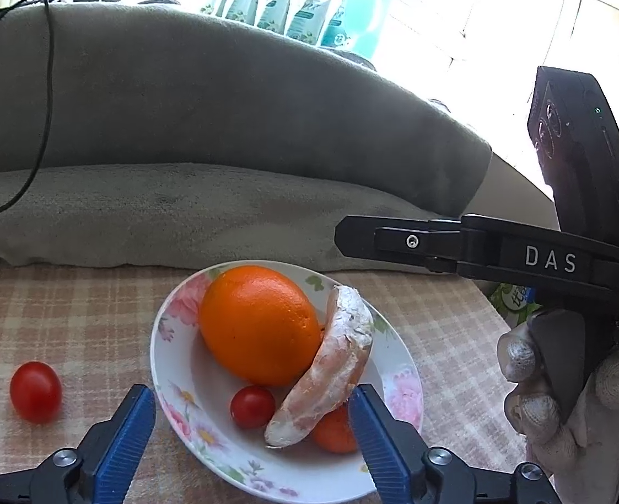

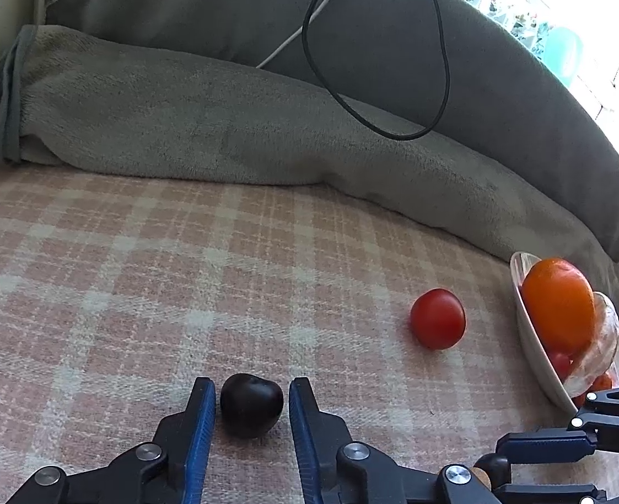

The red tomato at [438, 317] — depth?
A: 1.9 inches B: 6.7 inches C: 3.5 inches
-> B
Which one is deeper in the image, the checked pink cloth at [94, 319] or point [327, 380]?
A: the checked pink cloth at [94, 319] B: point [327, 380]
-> B
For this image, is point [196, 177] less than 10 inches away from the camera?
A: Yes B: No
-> A
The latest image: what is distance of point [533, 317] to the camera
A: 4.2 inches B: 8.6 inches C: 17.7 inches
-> B
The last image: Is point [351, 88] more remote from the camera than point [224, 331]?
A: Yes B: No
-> A
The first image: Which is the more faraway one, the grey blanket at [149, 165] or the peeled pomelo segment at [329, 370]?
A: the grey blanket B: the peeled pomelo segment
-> A
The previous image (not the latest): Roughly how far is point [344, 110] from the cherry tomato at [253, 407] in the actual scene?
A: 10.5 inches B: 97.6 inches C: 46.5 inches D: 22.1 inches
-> A
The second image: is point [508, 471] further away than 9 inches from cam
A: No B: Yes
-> A
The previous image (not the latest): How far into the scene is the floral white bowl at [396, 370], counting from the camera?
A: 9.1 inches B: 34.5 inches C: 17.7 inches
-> A
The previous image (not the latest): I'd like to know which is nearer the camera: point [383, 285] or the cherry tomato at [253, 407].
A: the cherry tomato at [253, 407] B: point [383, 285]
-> A
